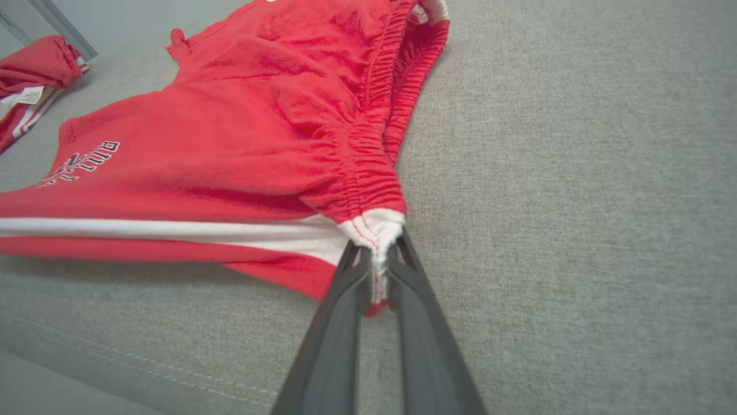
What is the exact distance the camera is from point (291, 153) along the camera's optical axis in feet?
0.413

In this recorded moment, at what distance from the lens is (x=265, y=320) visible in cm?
13.4

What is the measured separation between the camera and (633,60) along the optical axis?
159 millimetres

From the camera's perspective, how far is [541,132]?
0.145 metres

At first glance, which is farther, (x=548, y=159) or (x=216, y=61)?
(x=216, y=61)

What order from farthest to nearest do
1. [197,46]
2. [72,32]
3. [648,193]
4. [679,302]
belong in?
[72,32] → [197,46] → [648,193] → [679,302]

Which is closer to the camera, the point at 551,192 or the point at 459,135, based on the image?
the point at 551,192

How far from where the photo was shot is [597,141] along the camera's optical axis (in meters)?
0.136

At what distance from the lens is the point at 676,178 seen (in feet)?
0.391

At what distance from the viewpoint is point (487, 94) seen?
6.50 inches

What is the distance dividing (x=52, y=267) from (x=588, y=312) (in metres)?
0.313

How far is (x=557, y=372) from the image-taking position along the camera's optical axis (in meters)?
0.099

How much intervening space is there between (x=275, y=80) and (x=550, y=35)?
0.604 feet

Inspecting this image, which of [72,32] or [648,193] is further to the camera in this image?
[72,32]

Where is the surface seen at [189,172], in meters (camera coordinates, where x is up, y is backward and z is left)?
(0.015, -0.132, 0.084)

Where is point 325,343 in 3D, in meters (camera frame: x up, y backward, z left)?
(-0.030, -0.061, 0.009)

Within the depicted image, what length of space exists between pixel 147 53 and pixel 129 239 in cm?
33.1

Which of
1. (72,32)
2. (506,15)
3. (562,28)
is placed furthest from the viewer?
(72,32)

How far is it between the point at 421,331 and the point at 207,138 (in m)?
0.177

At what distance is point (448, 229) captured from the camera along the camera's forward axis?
131 millimetres

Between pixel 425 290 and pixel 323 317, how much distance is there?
1.01 inches

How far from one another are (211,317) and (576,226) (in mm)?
175

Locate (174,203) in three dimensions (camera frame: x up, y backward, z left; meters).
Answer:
(0.001, -0.133, 0.091)
